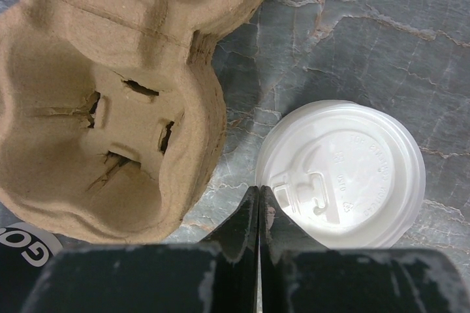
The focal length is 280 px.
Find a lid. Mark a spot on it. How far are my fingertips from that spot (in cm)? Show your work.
Where the fingertips would meet: pixel (259, 192), depth ≈ 14.9 cm
Lid: pixel (341, 177), depth ≈ 15.4 cm
Forward = object depth − fingertip depth = 15.4 − 14.9 = 0.5 cm
Right of the fingertips ≈ 4.5 cm
Down from the fingertips ≈ -0.8 cm
Total distance = √(forward² + right² + down²) = √(0.5² + 4.5² + (-0.8)²) = 4.6 cm
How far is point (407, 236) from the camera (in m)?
0.21
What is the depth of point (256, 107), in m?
0.19
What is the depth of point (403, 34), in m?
0.17
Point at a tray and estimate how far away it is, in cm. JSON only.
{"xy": [93, 124], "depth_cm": 16.9}
